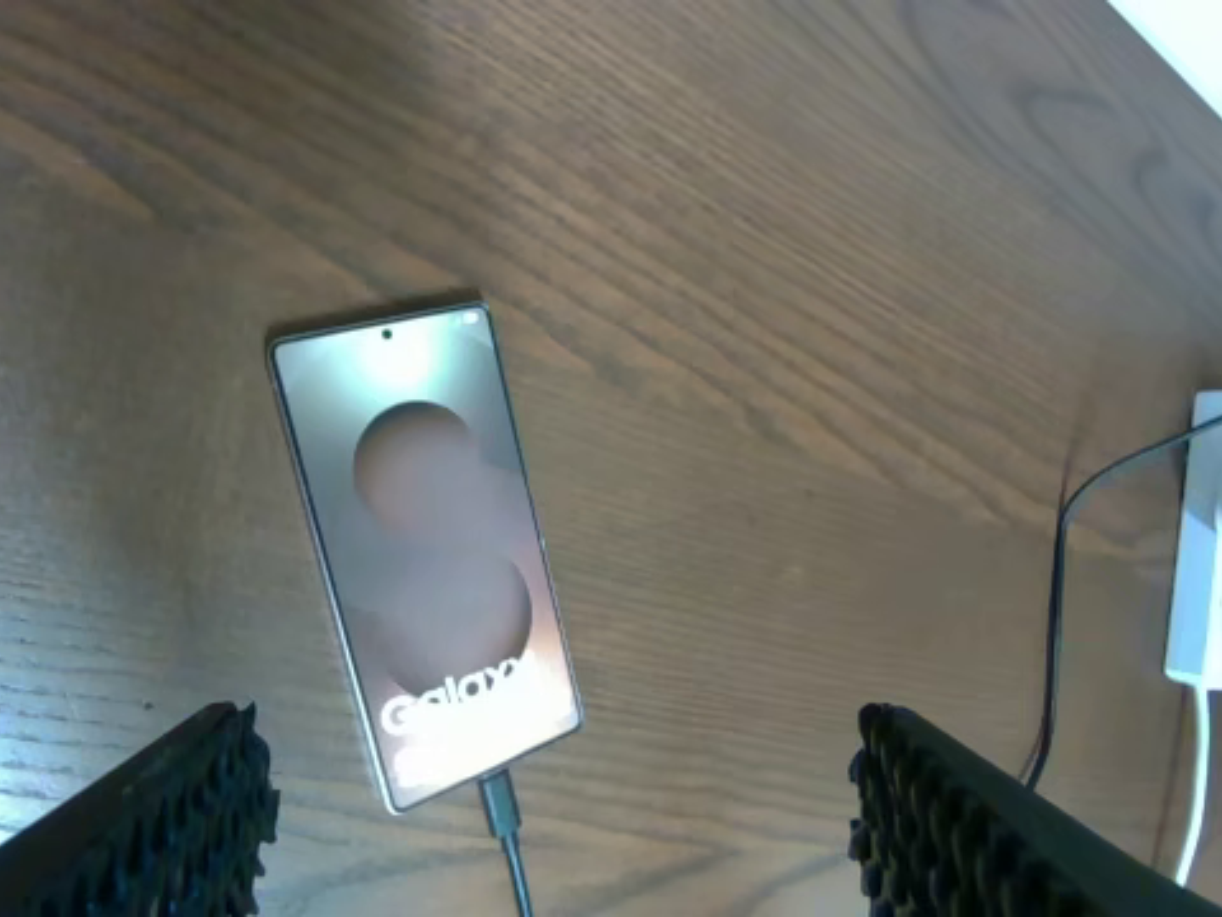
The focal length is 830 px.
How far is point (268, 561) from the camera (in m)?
0.263
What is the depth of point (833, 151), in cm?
39.6
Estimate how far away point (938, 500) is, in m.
0.436
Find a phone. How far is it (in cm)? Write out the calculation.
Location: (393, 390)
Edge pixels: (376, 321), (482, 772)
Size in the image = √((482 - 376)² + (772 - 321)²) = 463 px
Actual size ≈ 15.9 cm
Distance from the camera = focal length × actual size / size in the image = 830 × 15.9 / 463 = 28.5 cm
